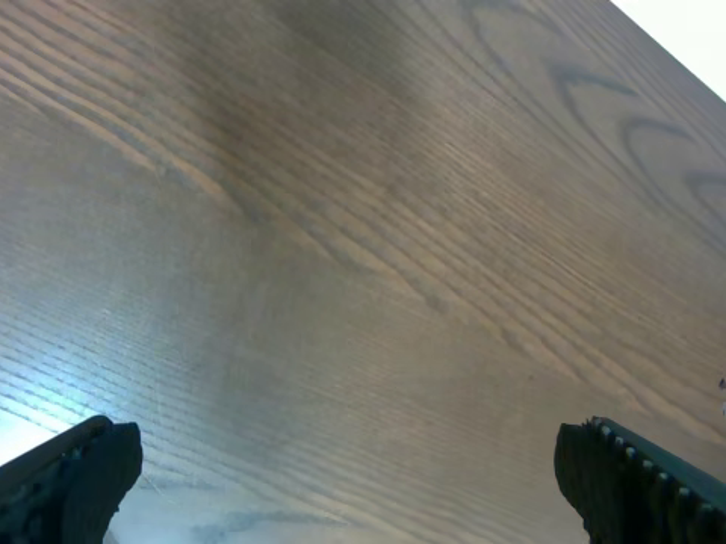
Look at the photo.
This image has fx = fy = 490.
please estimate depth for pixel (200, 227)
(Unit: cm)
About 33.8 cm from the camera.
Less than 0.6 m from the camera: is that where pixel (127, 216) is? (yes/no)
Yes.
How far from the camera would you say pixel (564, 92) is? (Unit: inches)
18.1 in or so.
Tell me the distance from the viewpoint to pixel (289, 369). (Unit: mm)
About 362 mm from the camera.
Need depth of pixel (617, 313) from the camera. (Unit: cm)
48.5 cm or so.
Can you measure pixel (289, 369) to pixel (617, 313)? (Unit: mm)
Approximately 329 mm.
